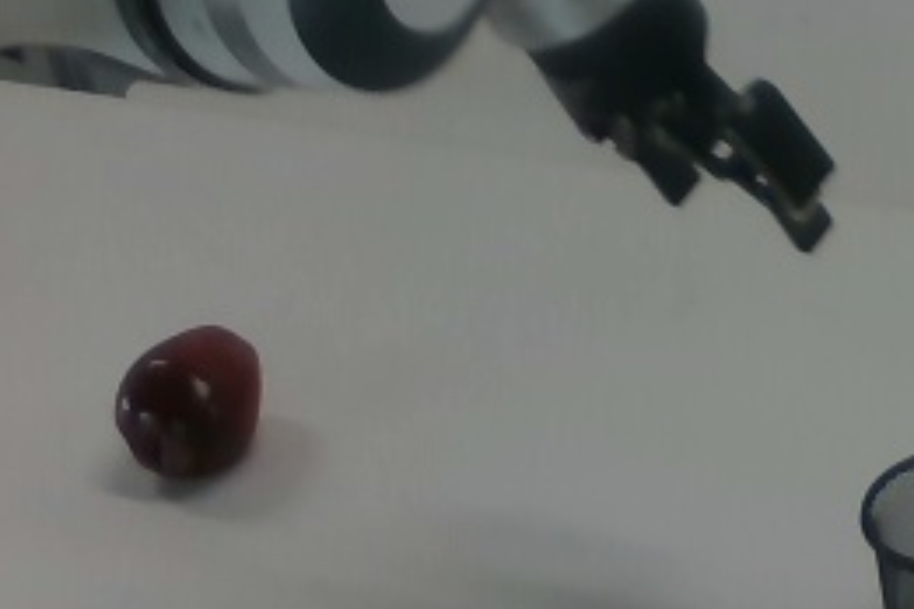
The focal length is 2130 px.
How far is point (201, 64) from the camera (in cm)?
80.1
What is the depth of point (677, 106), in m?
0.925
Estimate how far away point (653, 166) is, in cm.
102.5
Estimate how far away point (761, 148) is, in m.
0.910
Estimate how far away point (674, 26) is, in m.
0.901
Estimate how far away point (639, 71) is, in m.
0.898
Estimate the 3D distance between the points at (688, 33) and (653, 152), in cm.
12.4
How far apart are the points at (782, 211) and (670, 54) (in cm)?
9.9
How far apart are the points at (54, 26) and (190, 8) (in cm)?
5.8
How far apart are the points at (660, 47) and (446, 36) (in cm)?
14.0
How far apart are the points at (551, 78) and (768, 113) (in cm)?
9.4
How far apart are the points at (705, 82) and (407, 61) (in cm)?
18.0
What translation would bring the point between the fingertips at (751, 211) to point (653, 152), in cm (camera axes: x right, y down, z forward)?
-4.7, -2.9, 0.4
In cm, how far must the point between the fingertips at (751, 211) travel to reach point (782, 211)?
5.9
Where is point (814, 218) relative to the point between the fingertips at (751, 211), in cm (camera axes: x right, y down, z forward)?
2.9, 0.5, -5.2
